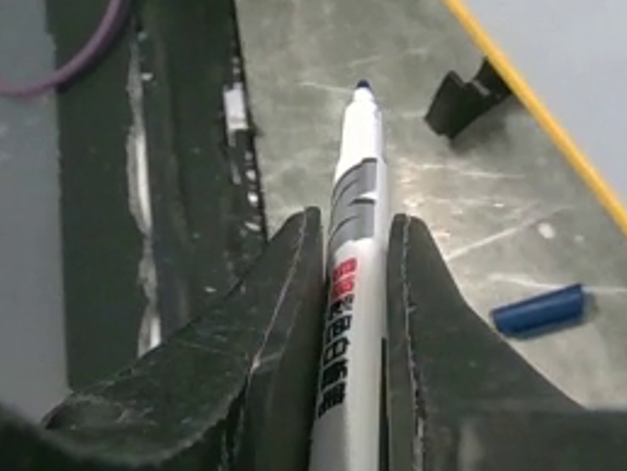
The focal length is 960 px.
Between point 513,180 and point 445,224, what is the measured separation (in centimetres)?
3.8

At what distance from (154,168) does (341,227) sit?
0.386 m

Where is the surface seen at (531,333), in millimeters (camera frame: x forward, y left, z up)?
(414, -94, -42)

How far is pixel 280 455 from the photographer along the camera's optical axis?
0.321ft

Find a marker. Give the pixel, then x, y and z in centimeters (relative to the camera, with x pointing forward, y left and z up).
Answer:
(343, 375), at (11.9, -0.4, -1.7)

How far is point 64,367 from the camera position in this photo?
50.6 cm

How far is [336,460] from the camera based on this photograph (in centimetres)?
10.8

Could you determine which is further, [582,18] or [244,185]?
[244,185]

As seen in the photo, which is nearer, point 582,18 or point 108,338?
point 582,18

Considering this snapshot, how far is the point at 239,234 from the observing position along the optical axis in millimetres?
492

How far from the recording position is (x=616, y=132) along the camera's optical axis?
30.4cm

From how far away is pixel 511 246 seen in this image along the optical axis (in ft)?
1.412

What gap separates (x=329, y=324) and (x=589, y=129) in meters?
0.212

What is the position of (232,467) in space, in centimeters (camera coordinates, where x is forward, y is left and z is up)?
(7.3, 0.6, -1.7)

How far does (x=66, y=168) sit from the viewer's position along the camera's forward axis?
0.552m

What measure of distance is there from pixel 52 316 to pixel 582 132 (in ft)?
1.028

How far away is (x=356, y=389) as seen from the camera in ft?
0.383
